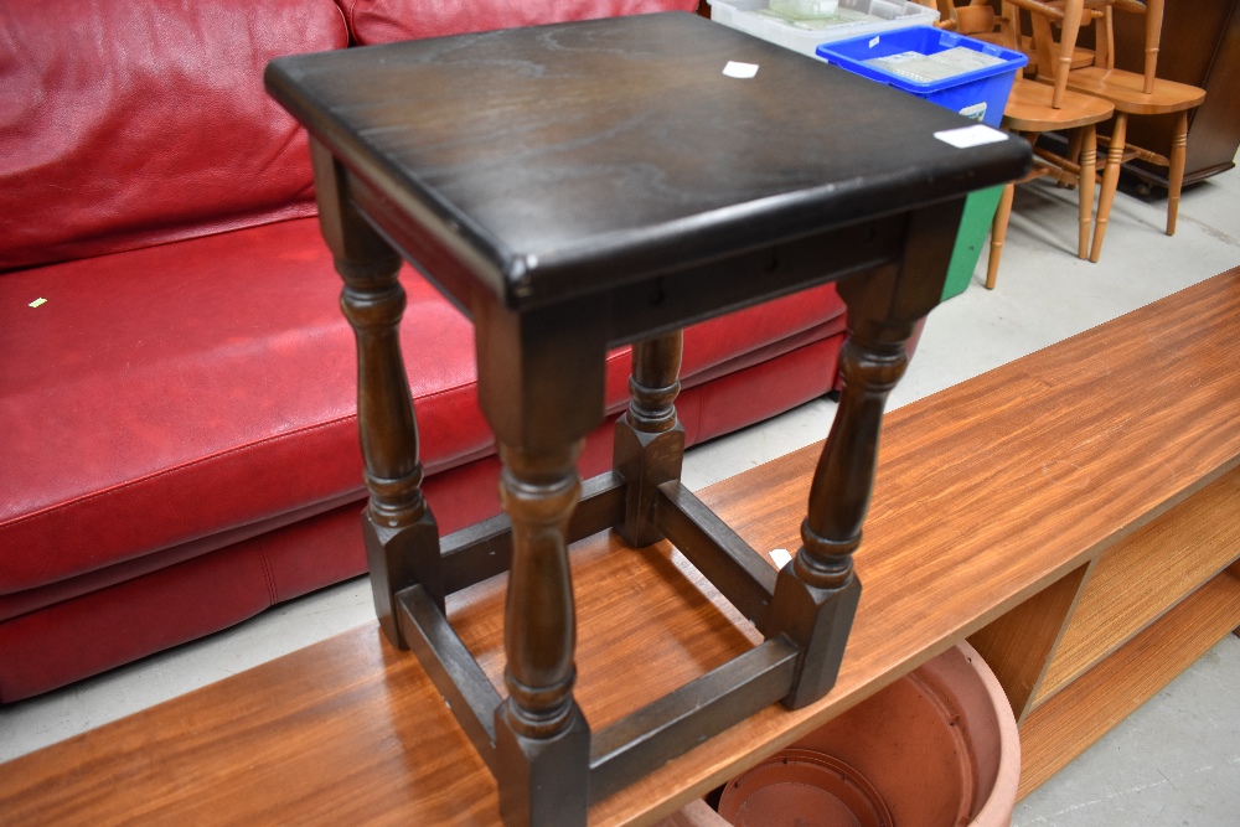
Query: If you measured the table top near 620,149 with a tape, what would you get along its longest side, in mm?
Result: around 481 mm
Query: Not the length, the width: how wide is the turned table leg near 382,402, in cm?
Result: It measures about 3.9 cm.
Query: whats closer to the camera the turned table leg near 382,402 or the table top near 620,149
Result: That would be the table top.
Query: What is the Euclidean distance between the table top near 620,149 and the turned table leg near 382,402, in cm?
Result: Estimated: 27.1 cm.
